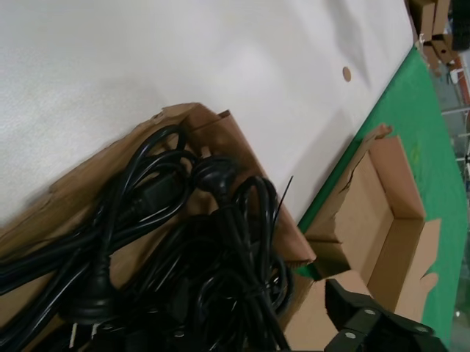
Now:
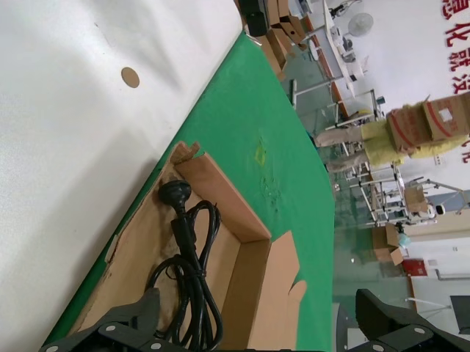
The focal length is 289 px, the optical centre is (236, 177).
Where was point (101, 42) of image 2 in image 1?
[336, 48]
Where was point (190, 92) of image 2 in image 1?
[375, 91]
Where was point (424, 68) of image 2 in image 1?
out of view
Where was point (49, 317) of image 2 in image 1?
[302, 209]
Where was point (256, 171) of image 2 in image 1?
[410, 167]
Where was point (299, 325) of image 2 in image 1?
[425, 313]
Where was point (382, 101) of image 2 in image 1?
out of view
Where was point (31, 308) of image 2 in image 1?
[296, 199]
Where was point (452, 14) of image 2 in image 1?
out of view
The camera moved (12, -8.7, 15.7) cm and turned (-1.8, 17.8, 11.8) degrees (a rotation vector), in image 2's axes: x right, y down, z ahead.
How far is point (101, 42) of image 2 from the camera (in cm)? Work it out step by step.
In image 1: (336, 48)
Lens distortion: small
Without the rotation = (336, 48) rotated by (1.8, -17.8, -11.8) degrees = (216, 34)
Disparity in x = 216 − 101 = 115 px
Pixels from centre = 216 − 236 = -20 px
Depth = (focal length × move right − pixels from centre × move ahead) ÷ disparity = (289 × 12 − (-20) × 15.7) ÷ 115 = (3468 − (-314)) ÷ 115 = 3782 ÷ 115 = 32.9 cm
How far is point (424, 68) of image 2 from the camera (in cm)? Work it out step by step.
In image 1: out of view, so can't triangulate
Depth by eye ≈ 417.2 cm
